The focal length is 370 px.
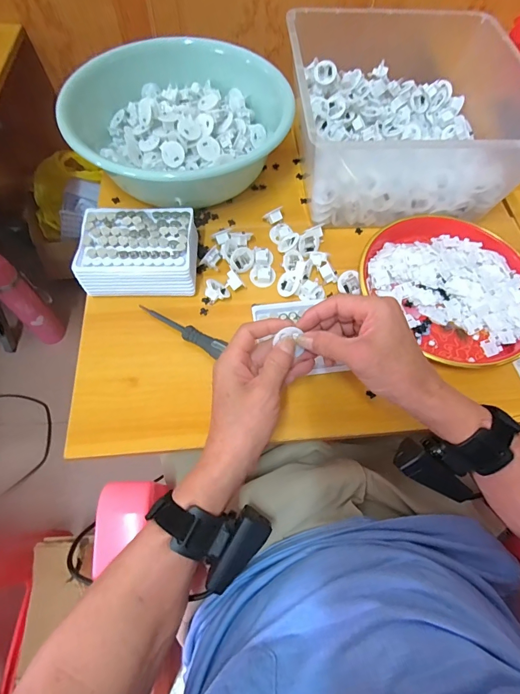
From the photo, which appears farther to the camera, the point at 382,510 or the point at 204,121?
the point at 204,121

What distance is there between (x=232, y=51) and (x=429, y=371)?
0.482 m

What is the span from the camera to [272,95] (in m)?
0.509

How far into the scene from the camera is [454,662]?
0.792 feet

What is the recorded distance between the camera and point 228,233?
1.574ft

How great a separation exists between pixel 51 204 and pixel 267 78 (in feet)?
2.134

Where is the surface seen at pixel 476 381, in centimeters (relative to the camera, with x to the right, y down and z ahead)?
(24.2, 3.8, 41.6)

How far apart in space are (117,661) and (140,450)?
0.546ft

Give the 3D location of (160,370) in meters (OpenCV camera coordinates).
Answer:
(-0.112, 0.026, 0.420)

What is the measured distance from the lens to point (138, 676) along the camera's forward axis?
0.875ft

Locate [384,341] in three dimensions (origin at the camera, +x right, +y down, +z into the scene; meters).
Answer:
(0.105, -0.005, 0.313)

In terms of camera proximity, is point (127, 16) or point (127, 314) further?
point (127, 16)

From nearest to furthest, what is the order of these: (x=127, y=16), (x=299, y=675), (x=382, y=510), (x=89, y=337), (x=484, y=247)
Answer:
(x=299, y=675), (x=382, y=510), (x=89, y=337), (x=484, y=247), (x=127, y=16)

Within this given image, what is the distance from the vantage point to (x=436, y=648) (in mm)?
248

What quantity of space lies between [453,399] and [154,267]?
0.329 m

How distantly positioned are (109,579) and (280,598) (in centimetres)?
13.2

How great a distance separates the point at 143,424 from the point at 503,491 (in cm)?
34.2

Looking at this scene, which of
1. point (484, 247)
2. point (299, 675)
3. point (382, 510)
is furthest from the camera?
point (484, 247)

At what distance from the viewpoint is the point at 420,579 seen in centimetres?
29.0

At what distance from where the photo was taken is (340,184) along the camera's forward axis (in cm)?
46.1

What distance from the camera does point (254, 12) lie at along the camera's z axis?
0.689 m

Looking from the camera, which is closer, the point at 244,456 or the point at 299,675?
the point at 299,675

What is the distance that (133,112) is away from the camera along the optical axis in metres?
0.537
